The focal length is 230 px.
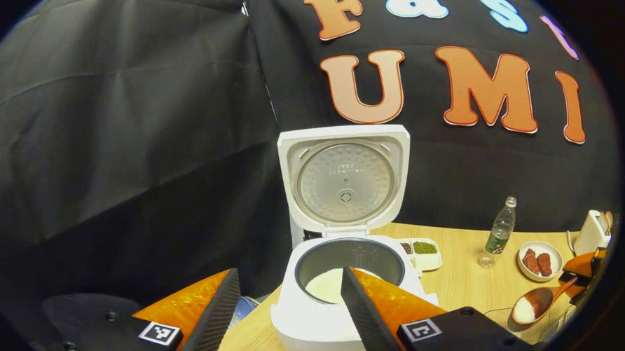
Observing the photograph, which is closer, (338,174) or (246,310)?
(338,174)

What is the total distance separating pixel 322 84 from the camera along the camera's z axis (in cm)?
88.0

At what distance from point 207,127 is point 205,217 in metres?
0.358

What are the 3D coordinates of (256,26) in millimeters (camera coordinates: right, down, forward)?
(-262, -902, 909)

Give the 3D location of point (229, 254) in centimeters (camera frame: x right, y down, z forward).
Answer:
(-34.1, 37.7, 83.5)

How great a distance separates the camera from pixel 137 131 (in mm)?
462

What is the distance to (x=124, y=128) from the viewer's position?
42.5 centimetres

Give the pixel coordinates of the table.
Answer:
[466,278]

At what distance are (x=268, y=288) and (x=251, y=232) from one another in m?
0.597

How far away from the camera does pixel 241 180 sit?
871 mm

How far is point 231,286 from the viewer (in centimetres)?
11.3

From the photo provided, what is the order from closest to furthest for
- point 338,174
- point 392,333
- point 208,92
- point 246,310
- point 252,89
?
point 392,333 → point 338,174 → point 208,92 → point 252,89 → point 246,310

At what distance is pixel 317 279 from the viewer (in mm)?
459

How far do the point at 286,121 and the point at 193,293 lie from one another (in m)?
1.042

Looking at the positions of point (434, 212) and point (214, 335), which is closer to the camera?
point (214, 335)

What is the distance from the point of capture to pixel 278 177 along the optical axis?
111.7 cm

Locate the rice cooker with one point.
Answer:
(339, 309)

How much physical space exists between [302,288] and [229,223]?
57.8 centimetres

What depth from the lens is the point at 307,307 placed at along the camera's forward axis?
0.290 metres
